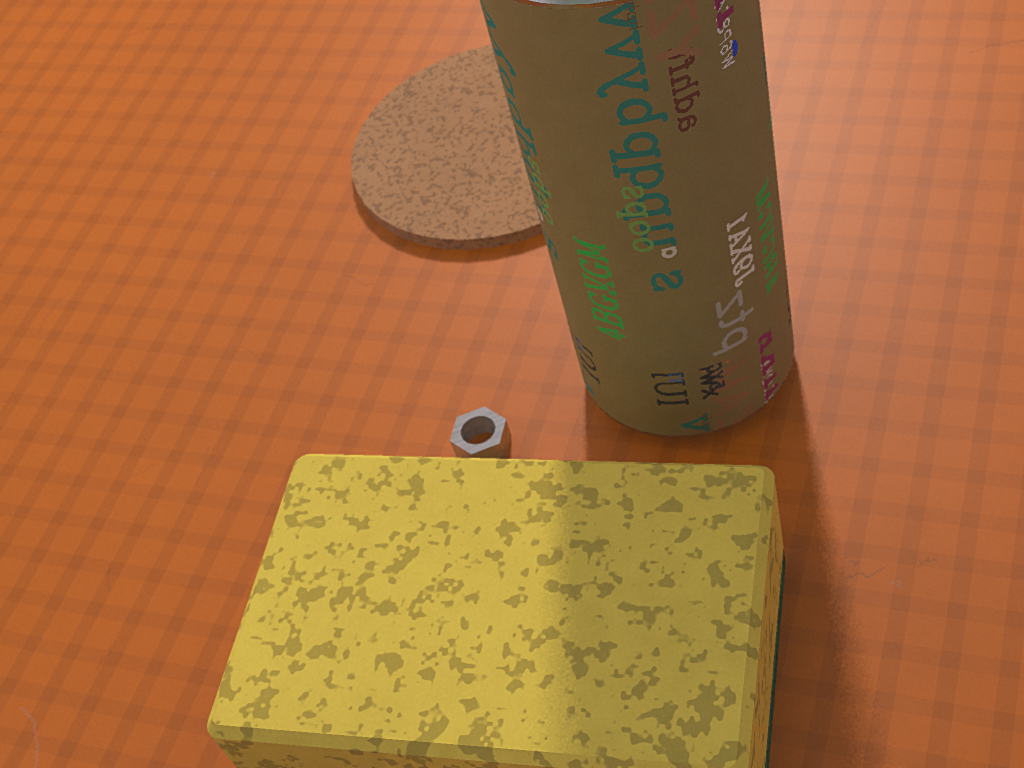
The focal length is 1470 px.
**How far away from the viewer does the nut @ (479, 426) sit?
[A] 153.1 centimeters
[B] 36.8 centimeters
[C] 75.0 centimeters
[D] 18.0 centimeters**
[B] 36.8 centimeters

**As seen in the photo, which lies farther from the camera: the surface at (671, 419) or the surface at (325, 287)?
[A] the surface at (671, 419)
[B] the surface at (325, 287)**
[B] the surface at (325, 287)

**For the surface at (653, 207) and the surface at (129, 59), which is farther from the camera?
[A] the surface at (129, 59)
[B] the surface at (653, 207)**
[A] the surface at (129, 59)

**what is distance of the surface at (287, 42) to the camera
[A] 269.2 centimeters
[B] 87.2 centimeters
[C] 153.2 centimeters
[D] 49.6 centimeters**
[D] 49.6 centimeters

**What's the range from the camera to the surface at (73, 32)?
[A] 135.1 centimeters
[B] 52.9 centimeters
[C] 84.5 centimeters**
[B] 52.9 centimeters

